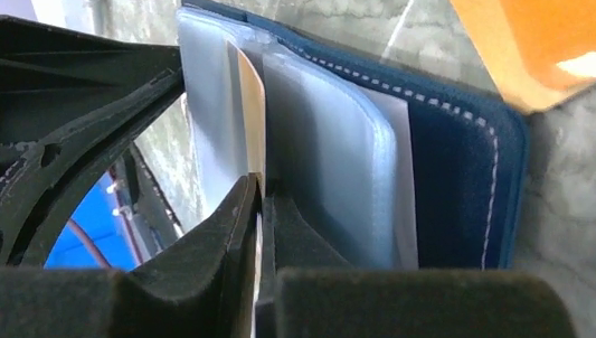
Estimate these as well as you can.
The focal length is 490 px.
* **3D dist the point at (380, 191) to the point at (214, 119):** 9.5 centimetres
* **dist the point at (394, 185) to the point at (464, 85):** 2.5 centimetres
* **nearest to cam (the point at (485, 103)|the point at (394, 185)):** The point at (485, 103)
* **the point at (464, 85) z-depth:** 8.8 centimetres
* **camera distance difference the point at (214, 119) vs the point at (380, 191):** 7.8 centimetres
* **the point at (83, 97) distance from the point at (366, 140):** 12.6 centimetres
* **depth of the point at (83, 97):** 18.0 centimetres
